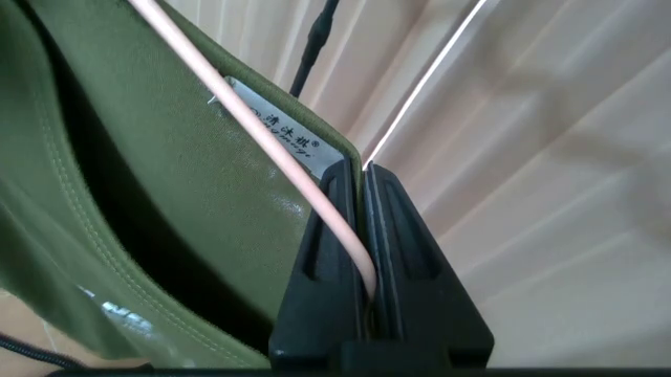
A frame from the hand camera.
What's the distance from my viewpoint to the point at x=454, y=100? roughly 0.674 m
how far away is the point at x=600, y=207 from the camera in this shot roughly 0.599 m
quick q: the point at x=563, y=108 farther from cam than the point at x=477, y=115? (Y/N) N
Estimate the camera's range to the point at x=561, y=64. roughly 0.536 m
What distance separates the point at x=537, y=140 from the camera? roughly 0.612 m
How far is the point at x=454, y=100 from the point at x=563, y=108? roughly 0.187 m
